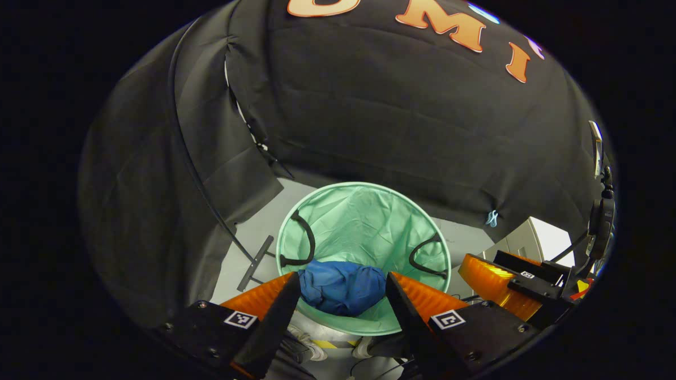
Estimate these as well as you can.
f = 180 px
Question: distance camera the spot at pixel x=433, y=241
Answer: It's about 0.370 meters away.

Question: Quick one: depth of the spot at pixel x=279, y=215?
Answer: That's 0.838 meters.

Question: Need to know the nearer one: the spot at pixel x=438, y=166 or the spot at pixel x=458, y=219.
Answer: The spot at pixel x=438, y=166 is nearer the lens.

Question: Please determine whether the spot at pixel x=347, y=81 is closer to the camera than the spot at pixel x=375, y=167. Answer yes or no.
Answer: yes

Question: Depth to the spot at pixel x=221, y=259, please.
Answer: Estimated at 0.655 meters.

